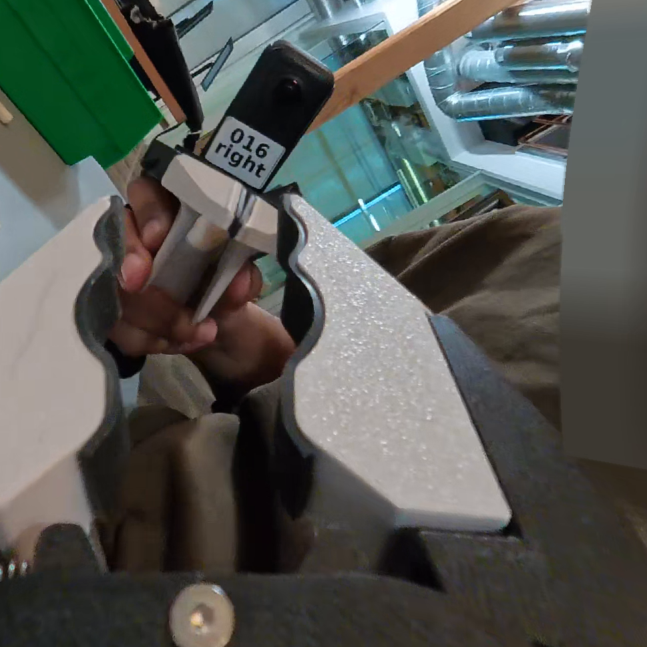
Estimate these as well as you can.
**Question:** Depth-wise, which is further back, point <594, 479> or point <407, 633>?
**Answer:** Looks like point <594, 479>.

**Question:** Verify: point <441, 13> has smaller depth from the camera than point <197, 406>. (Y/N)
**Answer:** N.

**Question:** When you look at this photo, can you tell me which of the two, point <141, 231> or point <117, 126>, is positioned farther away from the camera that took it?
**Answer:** point <117, 126>

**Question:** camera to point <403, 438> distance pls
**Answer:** Depth: 7.9 cm.

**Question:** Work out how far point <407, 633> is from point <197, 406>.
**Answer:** It comes to 35.9 cm.

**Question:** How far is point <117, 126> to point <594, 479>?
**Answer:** 41.6 cm

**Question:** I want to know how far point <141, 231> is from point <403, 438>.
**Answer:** ~18.1 cm

